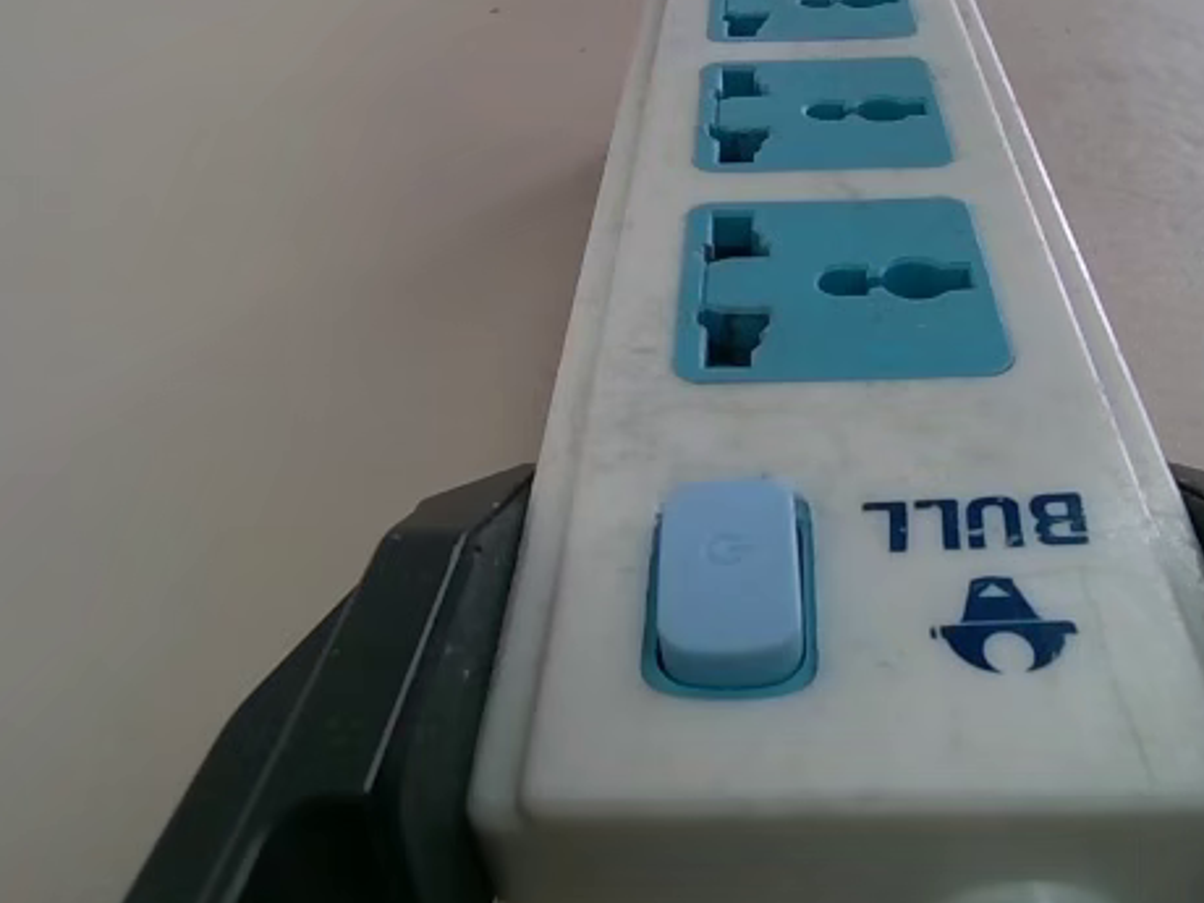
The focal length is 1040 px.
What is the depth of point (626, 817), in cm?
6.6
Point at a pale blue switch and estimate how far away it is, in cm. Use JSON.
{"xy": [726, 564], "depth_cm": 7.5}
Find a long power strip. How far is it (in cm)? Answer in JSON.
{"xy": [878, 700], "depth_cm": 7.1}
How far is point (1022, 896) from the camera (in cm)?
7.0
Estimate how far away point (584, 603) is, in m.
0.08
